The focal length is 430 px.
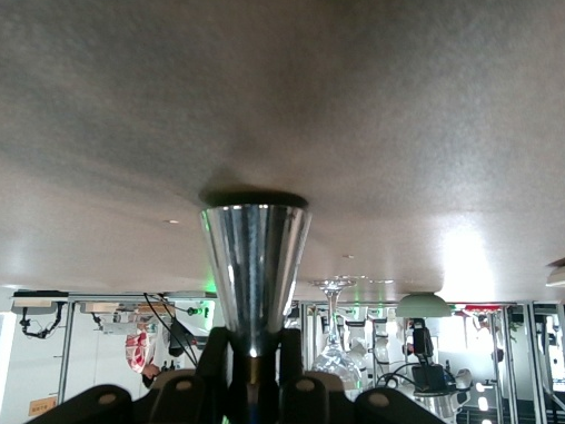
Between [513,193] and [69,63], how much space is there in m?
0.129

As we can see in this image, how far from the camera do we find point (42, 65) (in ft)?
0.214

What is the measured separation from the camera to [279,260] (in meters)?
0.138

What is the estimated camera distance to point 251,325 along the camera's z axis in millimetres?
138

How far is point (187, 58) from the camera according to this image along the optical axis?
2.51 inches

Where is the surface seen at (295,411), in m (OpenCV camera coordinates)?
(0.003, 0.048, 0.105)

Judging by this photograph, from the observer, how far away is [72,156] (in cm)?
10.6

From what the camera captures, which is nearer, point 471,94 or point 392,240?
point 471,94

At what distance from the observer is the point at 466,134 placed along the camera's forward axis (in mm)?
91

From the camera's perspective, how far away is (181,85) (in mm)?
72

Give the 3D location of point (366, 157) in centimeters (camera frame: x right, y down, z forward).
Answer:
(2.1, -1.3, 10.6)

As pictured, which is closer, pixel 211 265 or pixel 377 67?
pixel 377 67

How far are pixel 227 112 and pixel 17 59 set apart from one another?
1.36 inches

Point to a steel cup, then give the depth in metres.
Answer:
[255, 267], 0.136 metres

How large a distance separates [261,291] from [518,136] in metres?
0.084

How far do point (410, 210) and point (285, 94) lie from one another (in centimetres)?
10.2

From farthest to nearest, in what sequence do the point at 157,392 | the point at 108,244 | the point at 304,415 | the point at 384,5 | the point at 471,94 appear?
the point at 108,244 → the point at 157,392 → the point at 304,415 → the point at 471,94 → the point at 384,5

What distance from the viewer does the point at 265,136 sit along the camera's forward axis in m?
0.093
